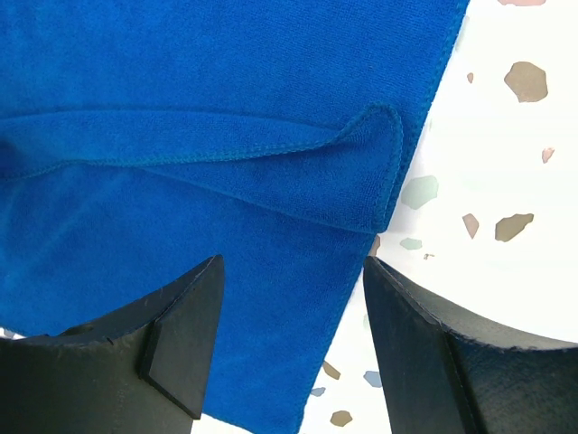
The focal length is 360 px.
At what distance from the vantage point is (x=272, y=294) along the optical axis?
0.732ft

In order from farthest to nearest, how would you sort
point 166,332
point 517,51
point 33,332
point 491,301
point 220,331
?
point 33,332 > point 220,331 > point 491,301 > point 517,51 > point 166,332

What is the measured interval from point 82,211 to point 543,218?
28.1cm

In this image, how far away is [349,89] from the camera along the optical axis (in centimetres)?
18.0

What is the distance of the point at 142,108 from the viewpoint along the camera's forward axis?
8.31 inches

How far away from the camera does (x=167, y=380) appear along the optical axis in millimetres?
84

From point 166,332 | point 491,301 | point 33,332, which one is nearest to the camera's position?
point 166,332

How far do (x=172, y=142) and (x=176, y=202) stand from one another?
39mm

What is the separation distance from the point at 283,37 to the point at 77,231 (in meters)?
0.19

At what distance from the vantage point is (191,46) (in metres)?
0.20

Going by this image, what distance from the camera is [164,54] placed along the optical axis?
0.655 feet

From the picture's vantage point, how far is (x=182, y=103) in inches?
8.06

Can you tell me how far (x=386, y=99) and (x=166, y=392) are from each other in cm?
15.7

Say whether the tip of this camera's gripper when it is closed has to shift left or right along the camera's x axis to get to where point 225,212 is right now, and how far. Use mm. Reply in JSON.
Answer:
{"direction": "left", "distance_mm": 42}

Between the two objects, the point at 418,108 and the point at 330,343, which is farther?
the point at 330,343

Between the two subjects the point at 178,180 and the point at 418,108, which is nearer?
the point at 418,108

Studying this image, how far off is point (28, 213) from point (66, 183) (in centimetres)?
4.7

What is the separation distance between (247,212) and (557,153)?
0.537ft

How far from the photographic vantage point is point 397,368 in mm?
101

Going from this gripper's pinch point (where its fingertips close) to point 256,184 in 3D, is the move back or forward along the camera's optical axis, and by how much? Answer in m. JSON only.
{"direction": "forward", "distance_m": 0.049}

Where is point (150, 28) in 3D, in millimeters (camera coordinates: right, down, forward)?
(-82, -109, 198)

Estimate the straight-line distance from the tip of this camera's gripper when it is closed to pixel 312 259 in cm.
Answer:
6.2

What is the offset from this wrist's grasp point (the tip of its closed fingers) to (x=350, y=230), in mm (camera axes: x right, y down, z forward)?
(32, -14, 48)

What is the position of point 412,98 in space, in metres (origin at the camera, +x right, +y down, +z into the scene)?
(0.057, -0.061, 0.174)

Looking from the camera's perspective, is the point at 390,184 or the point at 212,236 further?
the point at 212,236

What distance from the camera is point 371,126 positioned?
181 millimetres

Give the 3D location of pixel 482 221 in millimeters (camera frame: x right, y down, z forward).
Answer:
(98, -1, 186)
